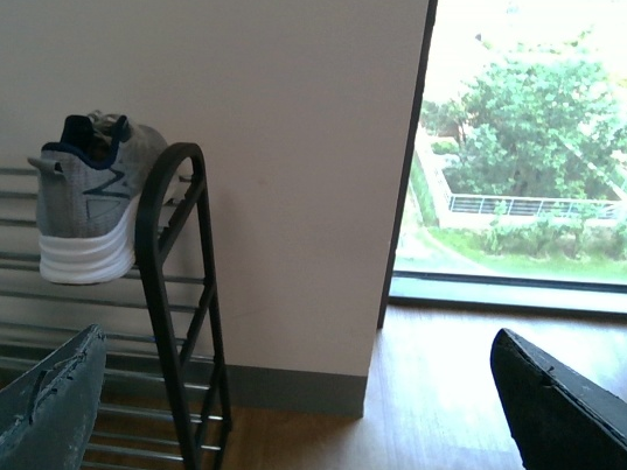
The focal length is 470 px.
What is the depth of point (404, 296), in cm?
117.6
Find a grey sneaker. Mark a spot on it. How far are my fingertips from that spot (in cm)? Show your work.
Where the fingertips would meet: pixel (297, 340), depth ≈ 10.0 cm
Grey sneaker: pixel (92, 173), depth ≈ 38.1 cm
Ahead = object depth - fingertip depth = 38.1 - 10.0 = 28.1 cm
Right of the fingertips ≈ -14.6 cm
Down from the fingertips ≈ -7.4 cm
Distance = sqrt(ahead^2 + right^2 + down^2) = sqrt(28.1^2 + (-14.6)^2 + (-7.4)^2) = 32.5 cm
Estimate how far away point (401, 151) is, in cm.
55.7
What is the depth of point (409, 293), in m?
1.186
